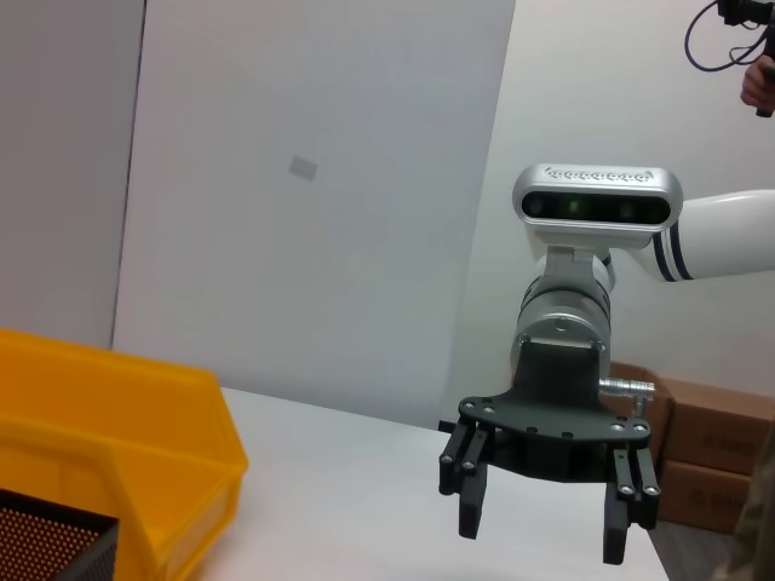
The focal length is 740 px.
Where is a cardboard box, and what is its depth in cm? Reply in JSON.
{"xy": [704, 496], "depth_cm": 251.9}
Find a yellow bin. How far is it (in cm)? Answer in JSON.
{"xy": [127, 438], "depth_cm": 51.9}
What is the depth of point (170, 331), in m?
0.875
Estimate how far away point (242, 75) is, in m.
0.822
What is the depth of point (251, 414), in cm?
77.1
